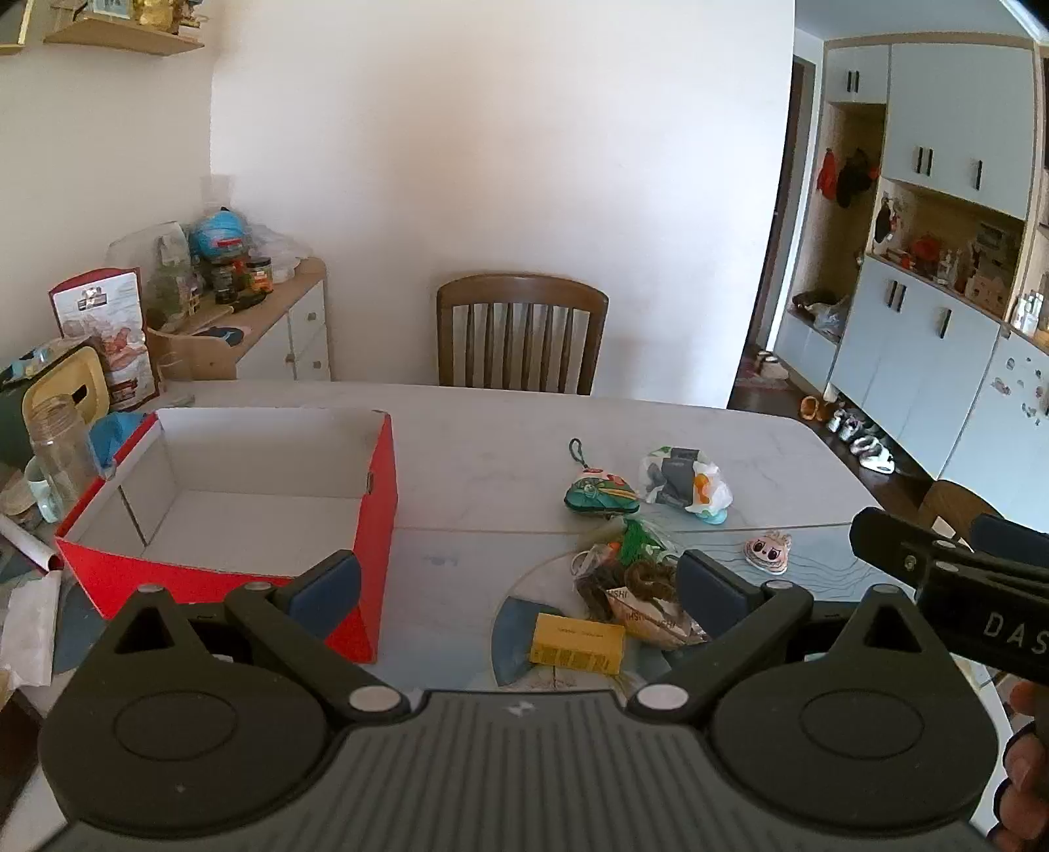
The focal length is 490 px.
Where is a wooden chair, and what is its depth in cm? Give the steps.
Position in the image: (522, 335)
Opposite edges: (436, 326), (601, 337)
Apparent size = √((601 - 436)² + (337 - 326)²) = 165 px
Physical size ≈ 42.7 cm
Depth = focal length · physical size / apparent size = 490 · 42.7 / 165 = 126.8 cm
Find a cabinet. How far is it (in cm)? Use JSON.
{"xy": [282, 328], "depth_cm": 93.3}
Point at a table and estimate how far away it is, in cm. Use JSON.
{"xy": [473, 453], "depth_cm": 59.0}
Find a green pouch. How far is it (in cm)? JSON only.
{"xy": [600, 495], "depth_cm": 48.7}
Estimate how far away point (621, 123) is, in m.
1.05
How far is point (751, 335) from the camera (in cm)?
301.6
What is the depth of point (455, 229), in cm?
118.4
